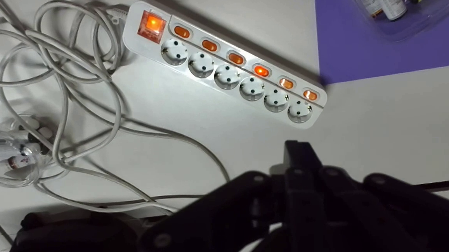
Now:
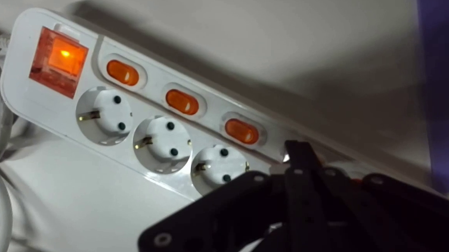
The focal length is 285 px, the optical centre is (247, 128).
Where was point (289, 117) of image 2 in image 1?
[257, 50]
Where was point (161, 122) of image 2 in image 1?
[198, 54]
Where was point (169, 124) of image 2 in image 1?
[201, 55]
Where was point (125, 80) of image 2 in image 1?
[184, 35]
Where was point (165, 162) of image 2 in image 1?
[200, 72]
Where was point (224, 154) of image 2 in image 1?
[227, 68]
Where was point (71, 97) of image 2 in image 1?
[158, 43]
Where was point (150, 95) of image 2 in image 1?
[194, 42]
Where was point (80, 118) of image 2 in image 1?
[162, 52]
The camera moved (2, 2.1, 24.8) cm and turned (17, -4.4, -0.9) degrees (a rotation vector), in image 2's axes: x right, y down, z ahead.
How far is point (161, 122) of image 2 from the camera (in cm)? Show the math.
Match in image 1: (198, 54)
Lens distortion: small
Without the rotation = (198, 54) rotated by (-17, 4.4, 0.9) degrees = (222, 140)
Shift in x = 222 - 161 = 61 px
Pixels from centre = 222 - 247 = -25 px
Depth = (focal length × move right - pixels from centre × move ahead) / shift = (285 × 2 - (-25) × 24.8) / 61 = (570 - (-620)) / 61 = 1190 / 61 = 19.5 cm
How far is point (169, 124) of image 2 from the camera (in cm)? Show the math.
Match in image 1: (201, 55)
Lens distortion: small
Without the rotation = (201, 55) rotated by (-17, 4.4, 0.9) degrees = (225, 141)
Shift in x = 225 - 169 = 56 px
Pixels from centre = 225 - 247 = -22 px
Depth = (focal length × move right - pixels from centre × move ahead) / shift = (285 × 2 - (-22) × 24.8) / 56 = (570 - (-545.6)) / 56 = 1115.6 / 56 = 19.9 cm
